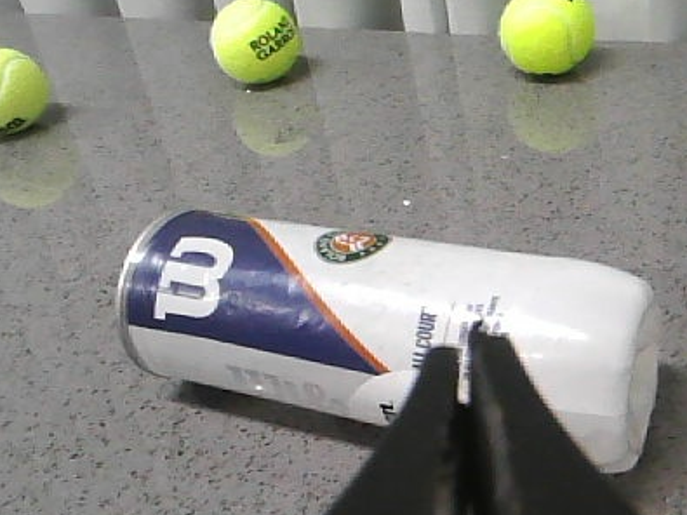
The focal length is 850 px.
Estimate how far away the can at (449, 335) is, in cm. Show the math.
Actual size ≈ 21.3 cm
Endpoints: (123, 271), (657, 377)
Apparent size = √((657 - 123)² + (377 - 271)²) = 544 px
Depth = focal length · actual size / apparent size = 850 · 21.3 / 544 = 33.3 cm
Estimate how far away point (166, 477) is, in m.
0.34
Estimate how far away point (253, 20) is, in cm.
65.1
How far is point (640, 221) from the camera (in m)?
0.46
